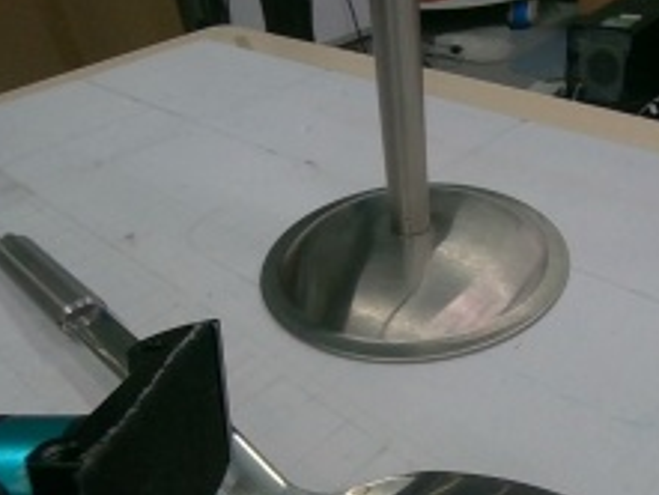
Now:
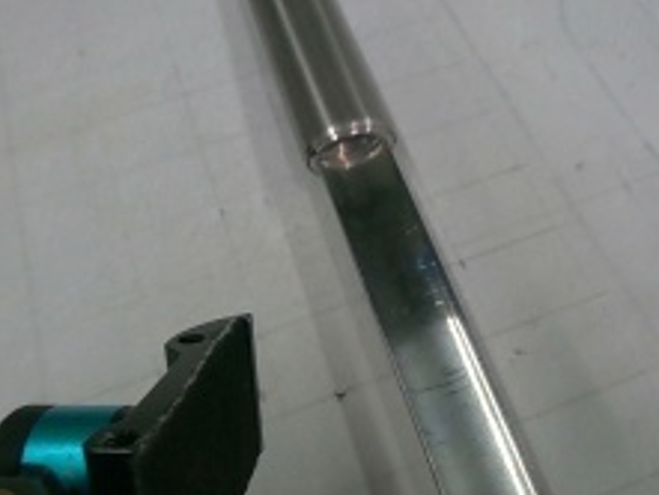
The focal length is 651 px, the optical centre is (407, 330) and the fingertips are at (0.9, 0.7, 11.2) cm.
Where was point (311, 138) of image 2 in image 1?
[58, 316]
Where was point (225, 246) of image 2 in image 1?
[21, 384]
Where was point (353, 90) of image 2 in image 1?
[75, 289]
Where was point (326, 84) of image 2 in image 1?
[57, 290]
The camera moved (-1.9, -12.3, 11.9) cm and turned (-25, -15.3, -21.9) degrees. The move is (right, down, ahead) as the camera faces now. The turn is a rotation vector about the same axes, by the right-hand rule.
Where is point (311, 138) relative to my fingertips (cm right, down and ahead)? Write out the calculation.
Match in image 1: (58, 316)
Lens distortion: small
Corrected for the turn = (58, 316) rotated by (25, 15.3, 21.9) degrees = (309, -78)
Parallax in y = -78 - 138 = -216 px
Pixels from centre = -78 - 330 = -408 px
Depth = (focal length * move down - pixels from centre * move ahead) / parallax = (651 * (-12.3) - (-408) * 11.9) / (-216) = (-8007.3 - (-4855.2)) / (-216) = -3152.1 / (-216) = 14.6 cm
Right of the camera = (x - centre x) * depth / focal length = (311 - 407) * 14.6 / 651 = -2.2 cm
Down from the camera = (y - centre y) * depth / focal length = (138 - 330) * 14.6 / 651 = -4.3 cm
Offset = (right, down, depth) - fingertips = (-2.2, -4.3, 14.6) - (0.9, 0.7, 11.2) = (-3.1, -5.0, 3.4) cm
Between the fingers? no
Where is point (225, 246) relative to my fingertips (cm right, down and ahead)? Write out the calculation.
Match in image 1: (21, 384)
Lens distortion: small
Corrected for the turn = (21, 384) rotated by (25, 15.3, 21.9) degrees = (262, -13)
Parallax in y = -13 - 246 = -259 px
Pixels from centre = -13 - 330 = -343 px
Depth = (focal length * move down - pixels from centre * move ahead) / parallax = (651 * (-12.3) - (-343) * 11.9) / (-259) = (-8007.3 - (-4081.7)) / (-259) = -3925.6 / (-259) = 15.2 cm
Right of the camera = (x - centre x) * depth / focal length = (225 - 407) * 15.2 / 651 = -4.2 cm
Down from the camera = (y - centre y) * depth / focal length = (246 - 330) * 15.2 / 651 = -2.0 cm
Offset = (right, down, depth) - fingertips = (-4.2, -2.0, 15.2) - (0.9, 0.7, 11.2) = (-5.1, -2.7, 4.0) cm
Between the fingers? no
